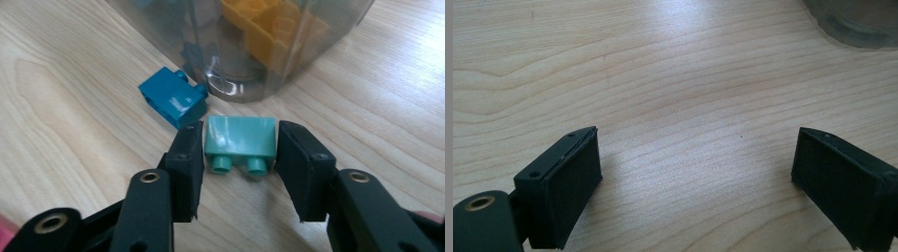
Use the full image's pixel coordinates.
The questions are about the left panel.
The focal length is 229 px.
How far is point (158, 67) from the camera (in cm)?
14.5
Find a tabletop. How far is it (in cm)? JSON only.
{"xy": [64, 130], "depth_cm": 12.7}
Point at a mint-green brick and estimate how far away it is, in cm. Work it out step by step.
Location: (239, 138)
Opposite edges: (205, 144), (276, 147)
Size in pixels = sqrt((276 - 205)**2 + (147 - 144)**2) = 71 px
Actual size ~ 2.7 cm
Depth = focal length * actual size / size in pixels = 229 * 2.7 / 71 = 8.7 cm
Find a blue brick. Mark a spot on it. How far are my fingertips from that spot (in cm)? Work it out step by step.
Where the fingertips would meet: pixel (240, 139), depth ~ 11.2 cm
Blue brick: pixel (170, 97), depth ~ 11.5 cm
Ahead = object depth - fingertip depth = 11.5 - 11.2 = 0.3 cm
Right of the fingertips ~ -3.5 cm
Down from the fingertips ~ -2.1 cm
Distance = sqrt(ahead**2 + right**2 + down**2) = sqrt(0.3**2 + (-3.5)**2 + (-2.1)**2) = 4.1 cm
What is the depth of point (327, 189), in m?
0.070
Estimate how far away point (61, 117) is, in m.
0.132
